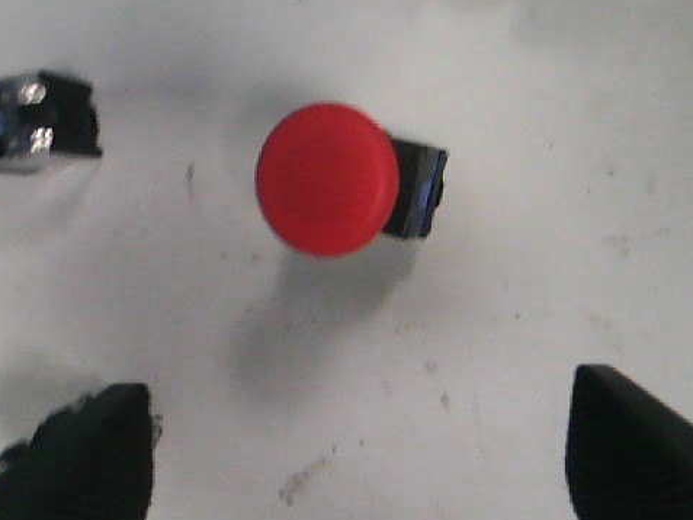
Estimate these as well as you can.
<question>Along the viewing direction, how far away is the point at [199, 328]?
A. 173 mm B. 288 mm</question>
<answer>B</answer>
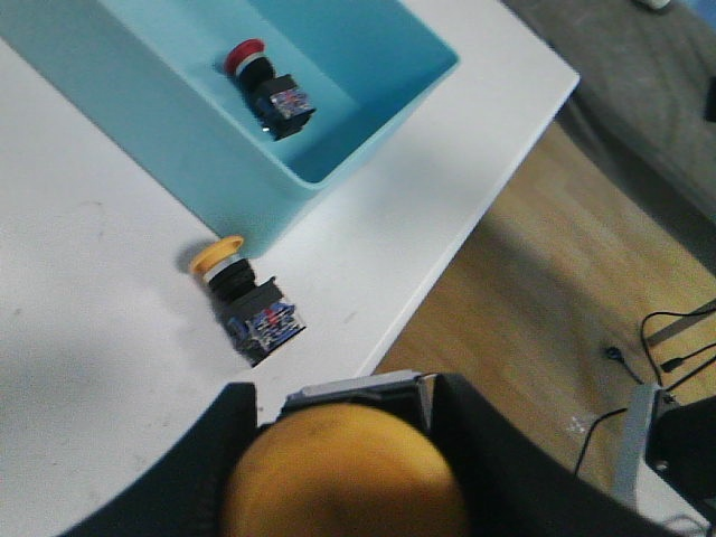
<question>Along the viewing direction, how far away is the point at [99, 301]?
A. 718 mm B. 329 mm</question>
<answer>B</answer>
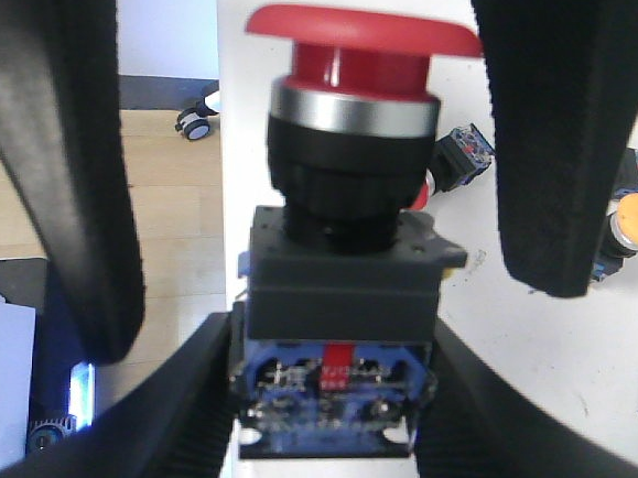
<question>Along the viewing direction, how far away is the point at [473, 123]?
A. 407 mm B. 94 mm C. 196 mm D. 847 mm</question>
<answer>A</answer>
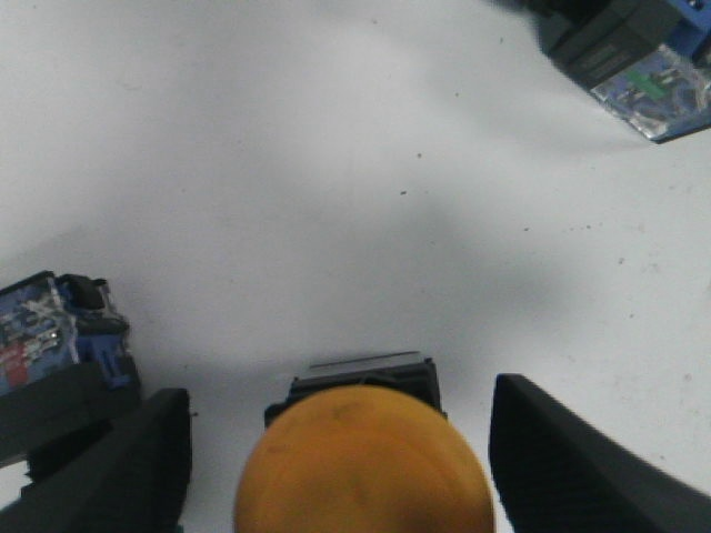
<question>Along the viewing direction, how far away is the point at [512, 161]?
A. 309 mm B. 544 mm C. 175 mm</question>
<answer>C</answer>
